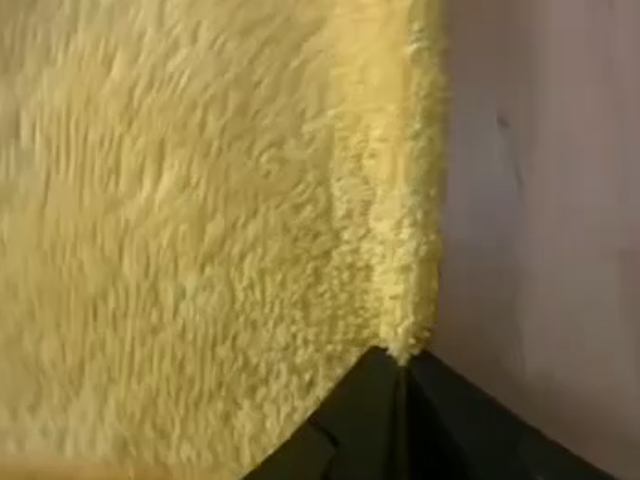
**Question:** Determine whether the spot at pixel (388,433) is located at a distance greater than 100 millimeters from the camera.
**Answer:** No.

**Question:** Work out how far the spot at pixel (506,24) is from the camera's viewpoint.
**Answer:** 116 millimeters.

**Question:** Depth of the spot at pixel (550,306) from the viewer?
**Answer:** 102 millimeters.

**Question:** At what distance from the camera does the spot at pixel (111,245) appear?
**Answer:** 118 millimeters.

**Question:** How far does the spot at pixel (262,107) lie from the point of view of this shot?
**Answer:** 117 millimeters.

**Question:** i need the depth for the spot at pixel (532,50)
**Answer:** 114 millimeters.

